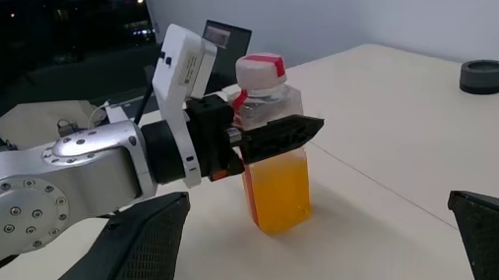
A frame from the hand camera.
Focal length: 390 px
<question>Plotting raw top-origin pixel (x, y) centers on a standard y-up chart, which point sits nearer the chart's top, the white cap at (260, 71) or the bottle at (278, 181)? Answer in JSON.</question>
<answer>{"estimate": "the bottle"}</answer>
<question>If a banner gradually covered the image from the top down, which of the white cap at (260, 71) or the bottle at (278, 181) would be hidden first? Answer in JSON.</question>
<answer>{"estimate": "the white cap"}</answer>
